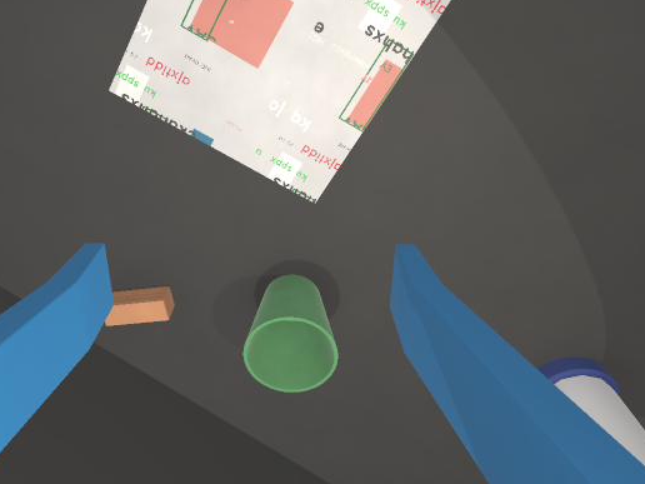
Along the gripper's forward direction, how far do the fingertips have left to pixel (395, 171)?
about 308 mm
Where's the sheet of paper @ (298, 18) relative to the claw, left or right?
right
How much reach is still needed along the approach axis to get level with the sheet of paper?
about 310 mm
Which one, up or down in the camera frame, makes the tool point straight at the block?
down
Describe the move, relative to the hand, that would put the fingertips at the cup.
right 16 mm, down 251 mm and forward 281 mm
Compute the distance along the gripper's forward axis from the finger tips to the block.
about 290 mm
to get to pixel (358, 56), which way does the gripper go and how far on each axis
right 68 mm, up 19 mm and forward 309 mm
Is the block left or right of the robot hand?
left
